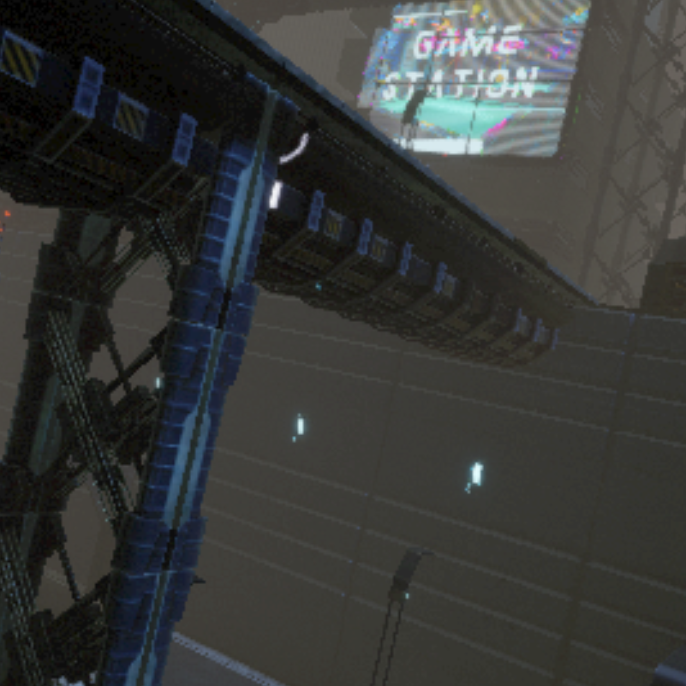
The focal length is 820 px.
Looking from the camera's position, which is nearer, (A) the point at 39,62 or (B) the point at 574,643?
(A) the point at 39,62

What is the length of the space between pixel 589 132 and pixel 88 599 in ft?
97.8

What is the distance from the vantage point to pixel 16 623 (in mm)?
11218

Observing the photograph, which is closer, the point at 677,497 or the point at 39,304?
the point at 39,304

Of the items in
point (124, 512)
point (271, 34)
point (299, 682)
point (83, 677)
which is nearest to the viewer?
point (124, 512)

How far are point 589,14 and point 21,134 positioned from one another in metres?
30.2

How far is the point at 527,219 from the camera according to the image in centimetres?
3452

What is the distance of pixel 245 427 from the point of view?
2558 cm

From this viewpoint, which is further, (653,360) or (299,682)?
(299,682)

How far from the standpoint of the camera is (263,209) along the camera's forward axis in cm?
1031

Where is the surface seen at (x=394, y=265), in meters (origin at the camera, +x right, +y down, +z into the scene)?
(0.80, -1.21, 13.26)

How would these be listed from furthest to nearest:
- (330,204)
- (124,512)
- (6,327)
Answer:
(6,327), (330,204), (124,512)

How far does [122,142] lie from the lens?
8948 millimetres

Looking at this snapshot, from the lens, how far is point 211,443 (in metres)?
10.2

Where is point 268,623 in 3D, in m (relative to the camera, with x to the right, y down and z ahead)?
(-2.24, 8.31, 24.00)

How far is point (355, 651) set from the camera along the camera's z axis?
73.5 feet

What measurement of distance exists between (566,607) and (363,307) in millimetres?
9751

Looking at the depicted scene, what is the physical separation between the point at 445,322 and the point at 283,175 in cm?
581

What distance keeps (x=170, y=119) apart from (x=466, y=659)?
16.4 meters

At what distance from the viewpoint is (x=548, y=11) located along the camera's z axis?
33.9 meters

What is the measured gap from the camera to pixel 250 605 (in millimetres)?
24426

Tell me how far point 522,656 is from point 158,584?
42.7ft

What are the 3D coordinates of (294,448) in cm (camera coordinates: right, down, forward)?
(-151, 320, 2453)
